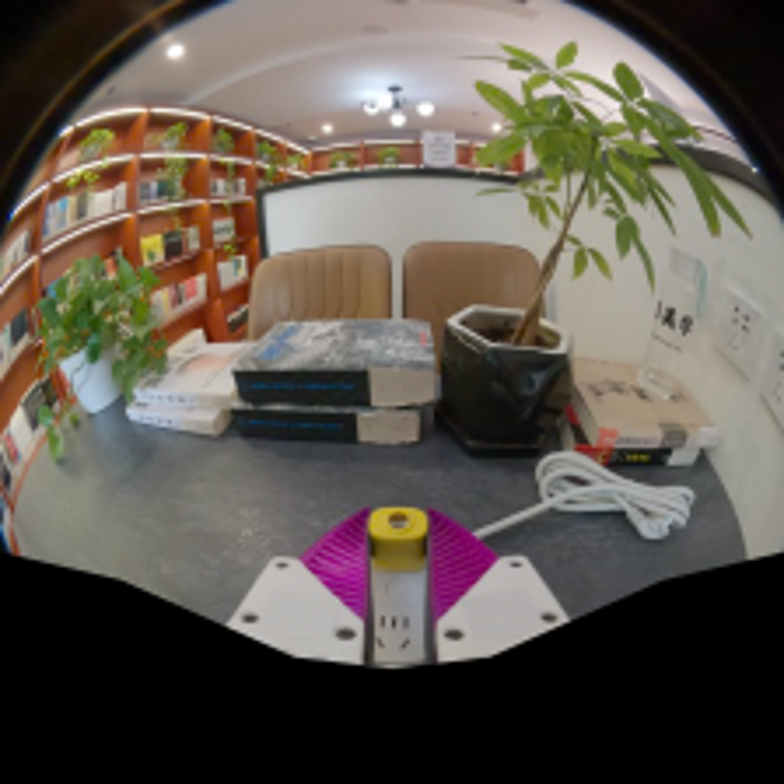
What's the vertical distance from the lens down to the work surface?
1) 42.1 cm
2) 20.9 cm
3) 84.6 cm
2
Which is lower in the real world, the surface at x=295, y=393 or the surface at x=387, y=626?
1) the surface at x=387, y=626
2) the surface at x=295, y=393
1
